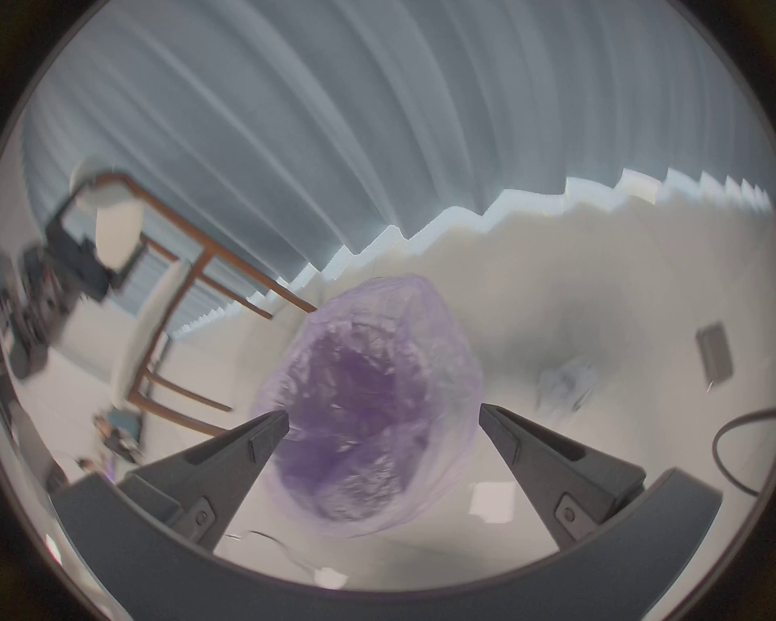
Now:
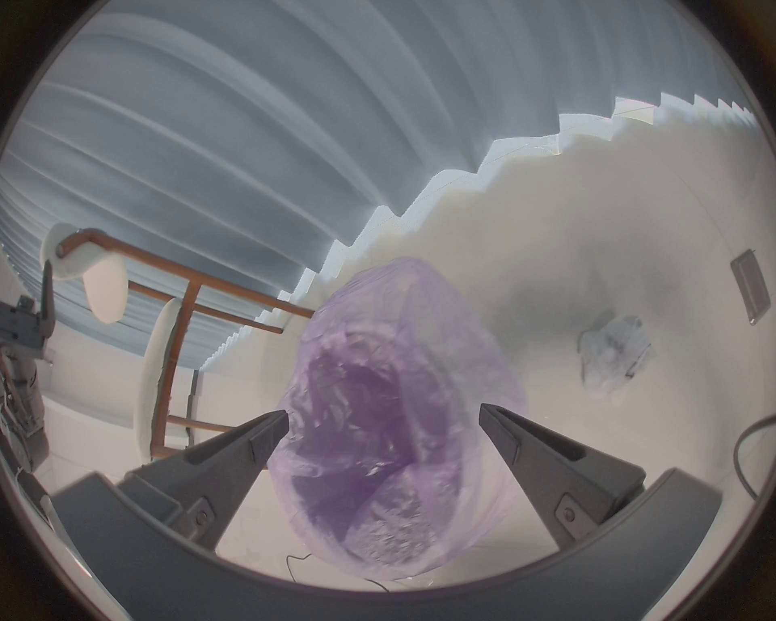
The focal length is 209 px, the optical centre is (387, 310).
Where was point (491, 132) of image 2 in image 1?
[503, 182]
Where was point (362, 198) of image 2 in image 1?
[378, 215]
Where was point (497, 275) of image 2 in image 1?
[480, 307]
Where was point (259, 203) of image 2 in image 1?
[285, 194]
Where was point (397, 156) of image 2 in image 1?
[418, 187]
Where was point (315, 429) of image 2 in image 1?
[304, 399]
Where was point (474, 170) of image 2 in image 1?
[481, 213]
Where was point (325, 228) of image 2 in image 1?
[339, 233]
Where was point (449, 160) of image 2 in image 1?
[461, 199]
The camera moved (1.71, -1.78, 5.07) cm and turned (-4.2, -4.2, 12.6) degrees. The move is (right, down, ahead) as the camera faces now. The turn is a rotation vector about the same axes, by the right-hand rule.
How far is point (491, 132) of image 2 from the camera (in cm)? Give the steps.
Match in image 1: (503, 182)
Lens distortion: too large to triangulate
Estimated depth ≈ 37.1 cm
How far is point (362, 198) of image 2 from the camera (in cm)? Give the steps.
Match in image 1: (378, 215)
Lens distortion: too large to triangulate
Estimated depth ≈ 55.8 cm
